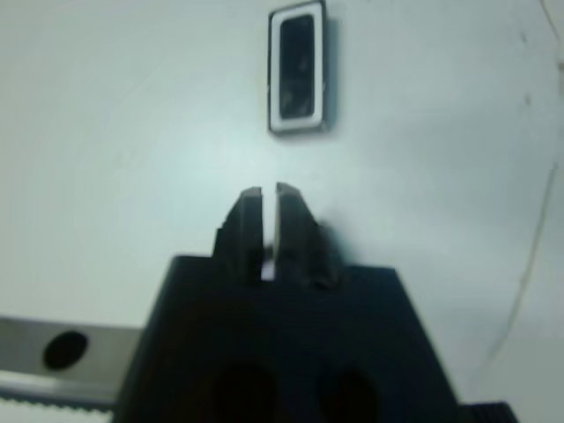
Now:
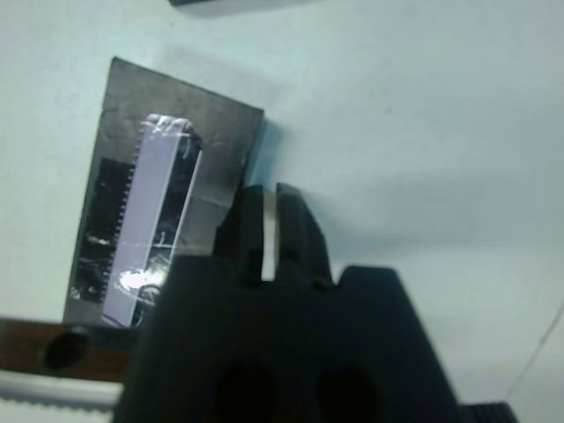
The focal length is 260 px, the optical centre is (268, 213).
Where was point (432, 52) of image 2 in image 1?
[397, 165]
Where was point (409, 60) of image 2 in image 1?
[384, 168]
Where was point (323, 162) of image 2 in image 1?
[336, 214]
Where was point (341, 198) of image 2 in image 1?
[344, 234]
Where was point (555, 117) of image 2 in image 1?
[481, 203]
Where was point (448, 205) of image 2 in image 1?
[408, 247]
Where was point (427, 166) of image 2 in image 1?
[394, 223]
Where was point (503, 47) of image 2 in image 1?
[441, 163]
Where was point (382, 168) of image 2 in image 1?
[368, 221]
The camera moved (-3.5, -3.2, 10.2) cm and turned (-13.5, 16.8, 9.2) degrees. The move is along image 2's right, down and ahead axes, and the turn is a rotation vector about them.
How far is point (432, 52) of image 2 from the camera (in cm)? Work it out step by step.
Same point in image 1: (397, 165)
Lens distortion: small
Without the rotation = (397, 165) rotated by (13.5, -16.8, -9.2) degrees = (304, 91)
Disparity in x = 304 - 432 = -128 px
Pixels from centre = 304 - 268 = 36 px
Depth = (focal length · move right - pixels from centre · move ahead) / disparity = (260 · (-3.5) - 36 · 10.2) / (-128) = (-910 - 367.2) / (-128) = -1277.2 / (-128) = 10.0 cm
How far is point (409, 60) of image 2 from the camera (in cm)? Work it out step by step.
Same point in image 1: (384, 168)
Lens distortion: small
Without the rotation = (384, 168) rotated by (13.5, -16.8, -9.2) degrees = (293, 95)
Disparity in x = 293 - 409 = -116 px
Pixels from centre = 293 - 268 = 25 px
Depth = (focal length · move right - pixels from centre · move ahead) / disparity = (260 · (-3.5) - 25 · 10.2) / (-116) = (-910 - 255) / (-116) = -1165 / (-116) = 10.0 cm
